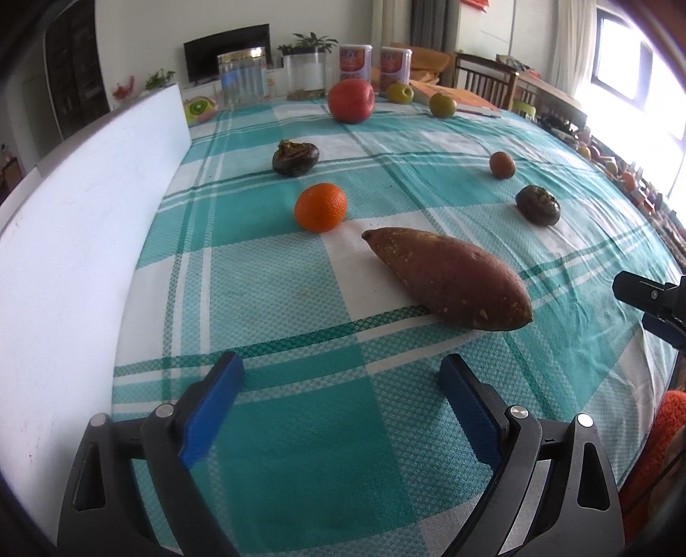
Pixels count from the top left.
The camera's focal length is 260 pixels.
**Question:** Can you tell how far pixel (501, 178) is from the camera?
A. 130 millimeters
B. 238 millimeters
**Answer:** B

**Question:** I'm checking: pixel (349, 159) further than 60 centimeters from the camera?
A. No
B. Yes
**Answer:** A

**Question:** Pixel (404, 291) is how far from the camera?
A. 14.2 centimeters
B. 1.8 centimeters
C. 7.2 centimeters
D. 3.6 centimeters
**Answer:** A

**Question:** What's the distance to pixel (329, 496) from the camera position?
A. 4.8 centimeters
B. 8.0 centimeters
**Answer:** B

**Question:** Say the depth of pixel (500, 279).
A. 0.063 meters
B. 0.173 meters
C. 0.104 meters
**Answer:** C

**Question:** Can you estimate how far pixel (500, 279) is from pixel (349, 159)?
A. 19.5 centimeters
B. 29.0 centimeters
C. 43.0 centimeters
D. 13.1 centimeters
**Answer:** A

